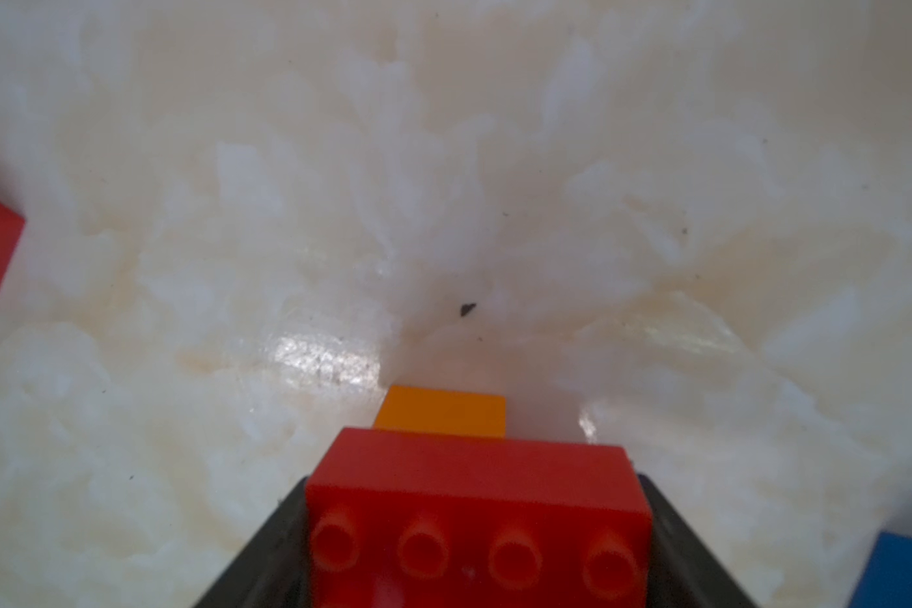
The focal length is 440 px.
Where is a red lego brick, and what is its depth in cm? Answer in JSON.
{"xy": [479, 543], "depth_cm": 7.4}
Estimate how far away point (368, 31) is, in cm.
10.1
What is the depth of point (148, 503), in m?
0.134
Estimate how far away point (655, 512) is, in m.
0.079
